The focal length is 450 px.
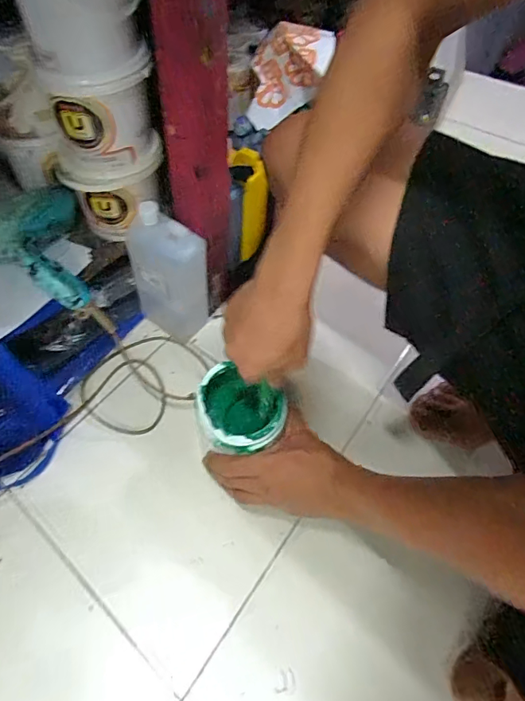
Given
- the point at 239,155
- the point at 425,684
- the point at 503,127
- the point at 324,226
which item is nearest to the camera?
the point at 324,226

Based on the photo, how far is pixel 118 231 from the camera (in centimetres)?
58.1

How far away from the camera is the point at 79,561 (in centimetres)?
54.1

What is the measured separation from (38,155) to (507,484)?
599 millimetres

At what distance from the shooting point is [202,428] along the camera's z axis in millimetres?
508

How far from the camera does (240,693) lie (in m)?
0.509

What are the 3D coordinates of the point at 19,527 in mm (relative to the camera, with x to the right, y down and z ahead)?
(-288, 197, 561)

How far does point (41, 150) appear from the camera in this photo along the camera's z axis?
52.5cm

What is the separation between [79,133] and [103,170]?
5.2 cm

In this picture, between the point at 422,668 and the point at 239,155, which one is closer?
the point at 422,668

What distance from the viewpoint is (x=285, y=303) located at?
38.2 cm

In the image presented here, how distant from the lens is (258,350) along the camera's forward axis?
397 millimetres

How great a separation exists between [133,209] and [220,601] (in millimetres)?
457

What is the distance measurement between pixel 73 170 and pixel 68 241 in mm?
112

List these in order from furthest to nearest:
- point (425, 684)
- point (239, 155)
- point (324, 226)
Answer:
1. point (239, 155)
2. point (425, 684)
3. point (324, 226)

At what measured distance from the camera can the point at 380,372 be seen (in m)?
0.738

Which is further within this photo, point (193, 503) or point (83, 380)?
point (83, 380)

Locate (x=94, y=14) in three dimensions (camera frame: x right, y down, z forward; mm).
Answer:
(-156, -310, 355)

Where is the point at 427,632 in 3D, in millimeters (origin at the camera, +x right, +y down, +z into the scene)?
(165, 276, 544)

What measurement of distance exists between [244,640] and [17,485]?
1.017 ft

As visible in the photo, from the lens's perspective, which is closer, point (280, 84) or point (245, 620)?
point (245, 620)

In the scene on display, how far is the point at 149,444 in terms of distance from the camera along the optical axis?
0.617 meters

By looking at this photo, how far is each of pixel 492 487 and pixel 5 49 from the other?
0.596 metres
